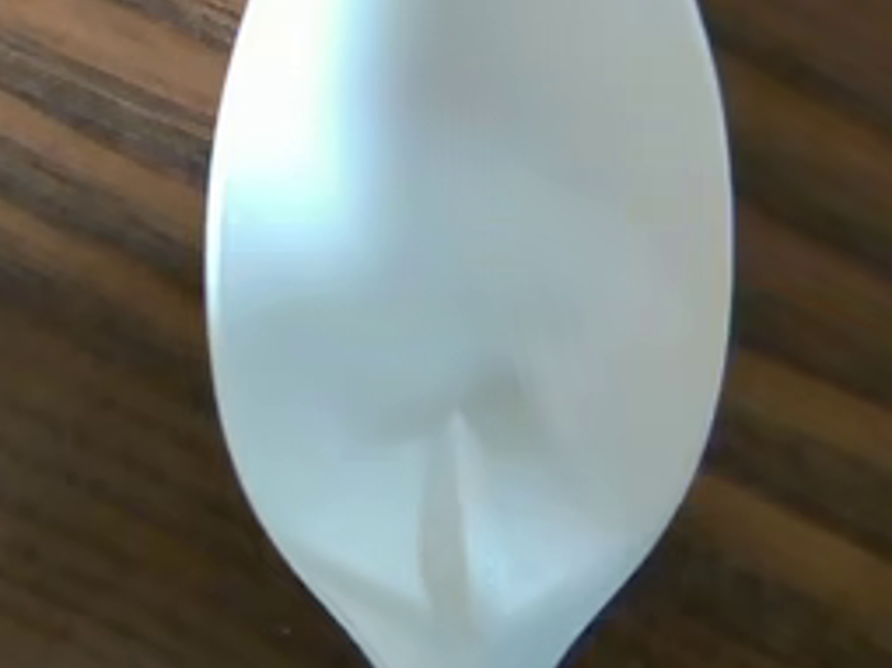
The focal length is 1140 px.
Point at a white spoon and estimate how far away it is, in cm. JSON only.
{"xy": [473, 197], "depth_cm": 8.4}
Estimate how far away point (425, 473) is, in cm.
8.7
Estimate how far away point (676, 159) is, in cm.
8.4
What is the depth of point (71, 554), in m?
0.097
